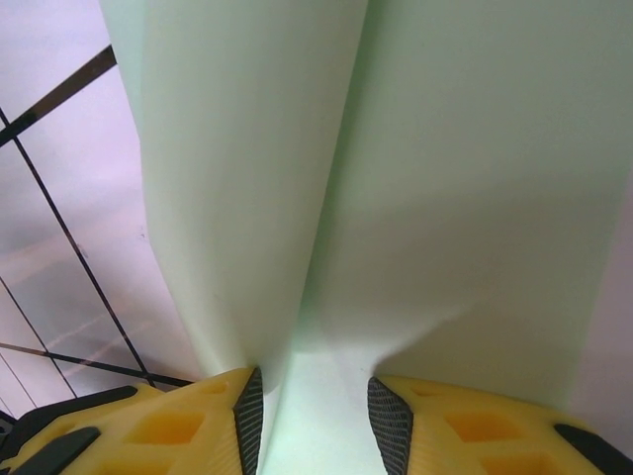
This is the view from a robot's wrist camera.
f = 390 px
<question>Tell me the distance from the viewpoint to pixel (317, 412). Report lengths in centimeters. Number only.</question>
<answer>9.5</answer>
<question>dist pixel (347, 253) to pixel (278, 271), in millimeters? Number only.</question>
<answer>19</answer>
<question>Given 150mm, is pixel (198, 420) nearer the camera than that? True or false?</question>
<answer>true</answer>
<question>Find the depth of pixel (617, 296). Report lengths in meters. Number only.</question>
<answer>0.050</answer>
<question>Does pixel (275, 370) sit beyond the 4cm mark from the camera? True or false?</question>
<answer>true</answer>
